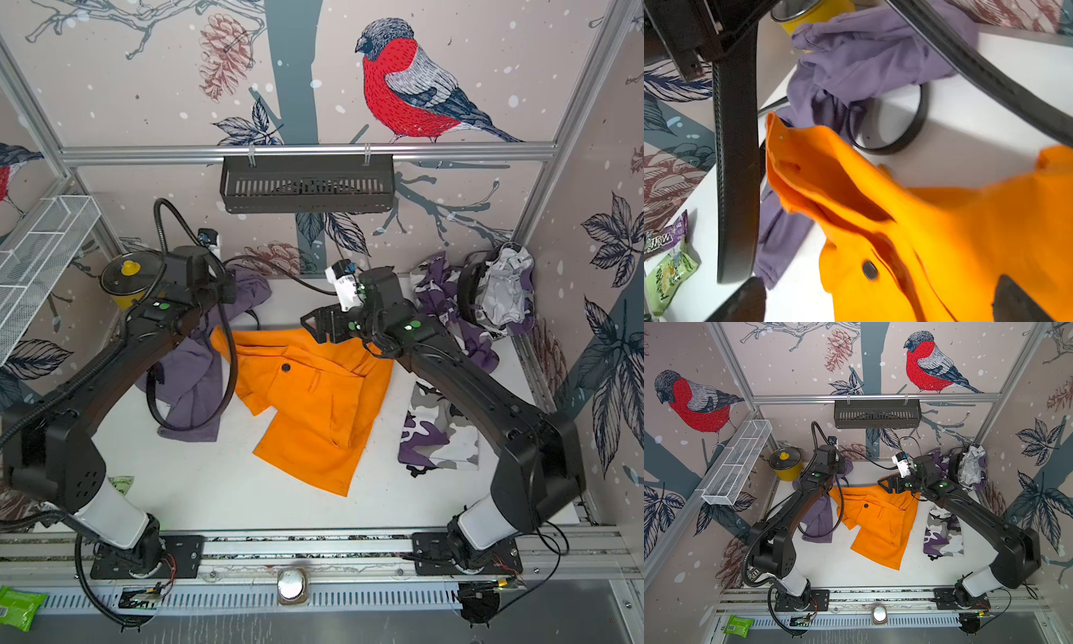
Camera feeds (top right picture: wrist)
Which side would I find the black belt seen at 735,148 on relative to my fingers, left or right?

Easy: left.

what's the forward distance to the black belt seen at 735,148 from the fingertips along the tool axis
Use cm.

13.1 centimeters forward.

